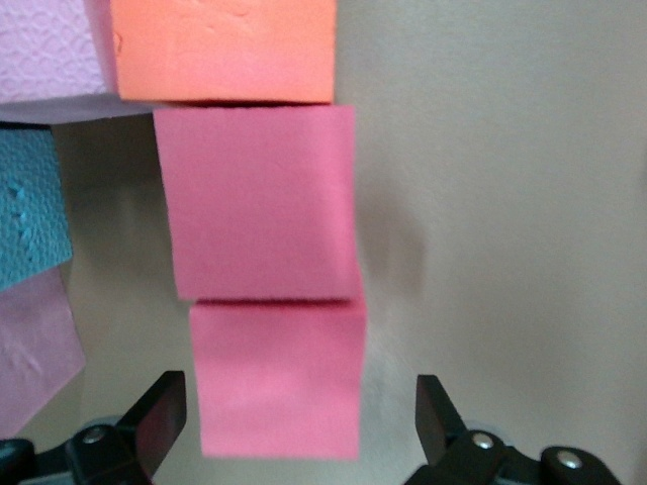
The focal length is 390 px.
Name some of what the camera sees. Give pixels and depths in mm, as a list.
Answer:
- red block (278, 380): 136 mm

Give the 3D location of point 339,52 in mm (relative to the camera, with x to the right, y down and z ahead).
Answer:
(5, -80, 160)

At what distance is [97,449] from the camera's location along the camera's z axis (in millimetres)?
100

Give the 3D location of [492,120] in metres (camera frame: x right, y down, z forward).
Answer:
(0.071, -0.054, 0.166)

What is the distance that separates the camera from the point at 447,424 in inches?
4.55

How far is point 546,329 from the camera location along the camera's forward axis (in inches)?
7.53

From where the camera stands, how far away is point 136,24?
0.346 ft

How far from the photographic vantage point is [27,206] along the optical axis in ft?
0.52

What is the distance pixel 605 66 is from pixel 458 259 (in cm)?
9.9

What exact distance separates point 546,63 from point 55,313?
0.804 ft

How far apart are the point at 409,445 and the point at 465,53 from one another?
0.635ft

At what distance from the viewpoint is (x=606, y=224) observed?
0.581 ft

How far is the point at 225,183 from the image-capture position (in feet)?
0.38

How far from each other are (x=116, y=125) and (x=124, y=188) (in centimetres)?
2.7

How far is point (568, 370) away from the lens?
0.646 feet

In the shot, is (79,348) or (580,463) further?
(79,348)

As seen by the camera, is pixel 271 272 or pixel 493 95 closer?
pixel 271 272

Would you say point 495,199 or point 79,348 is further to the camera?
point 79,348
